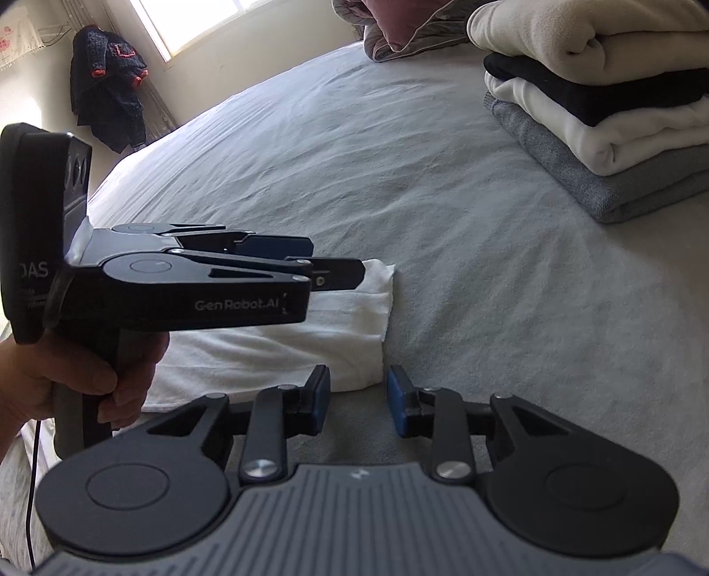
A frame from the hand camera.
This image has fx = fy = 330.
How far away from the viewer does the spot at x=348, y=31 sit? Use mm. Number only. 1721
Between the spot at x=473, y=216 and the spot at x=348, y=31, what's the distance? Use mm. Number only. 2302
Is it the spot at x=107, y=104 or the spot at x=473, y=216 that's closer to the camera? spot at x=473, y=216
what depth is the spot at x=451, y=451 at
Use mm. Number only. 62
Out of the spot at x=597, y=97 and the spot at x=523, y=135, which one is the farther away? spot at x=523, y=135
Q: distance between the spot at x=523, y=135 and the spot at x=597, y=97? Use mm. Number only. 107
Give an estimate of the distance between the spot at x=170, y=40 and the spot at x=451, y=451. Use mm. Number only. 2976
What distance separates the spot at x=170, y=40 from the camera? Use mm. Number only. 1674
